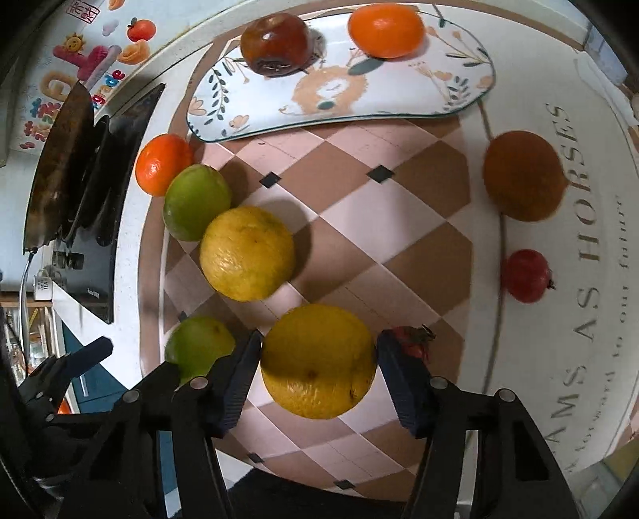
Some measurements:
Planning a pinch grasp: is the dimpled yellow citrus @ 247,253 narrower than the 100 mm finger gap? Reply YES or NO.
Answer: YES
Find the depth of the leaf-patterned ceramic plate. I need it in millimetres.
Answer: ~192 mm
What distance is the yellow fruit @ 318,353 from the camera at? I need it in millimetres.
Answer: ~100 mm
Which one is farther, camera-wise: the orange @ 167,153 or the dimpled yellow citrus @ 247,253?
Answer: the orange
